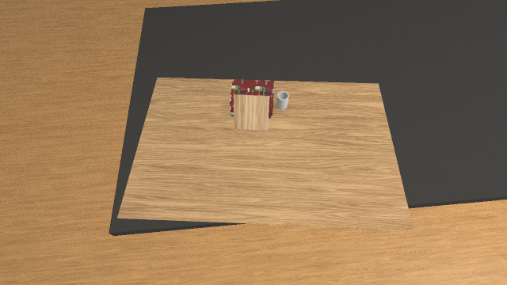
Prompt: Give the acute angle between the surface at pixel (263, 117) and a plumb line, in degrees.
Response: 33

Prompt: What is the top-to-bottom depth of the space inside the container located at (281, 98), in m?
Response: 0.035

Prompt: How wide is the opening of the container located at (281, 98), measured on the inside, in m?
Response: 0.024

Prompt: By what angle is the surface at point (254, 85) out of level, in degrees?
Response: 0

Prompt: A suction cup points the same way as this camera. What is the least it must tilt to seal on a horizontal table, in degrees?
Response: 31

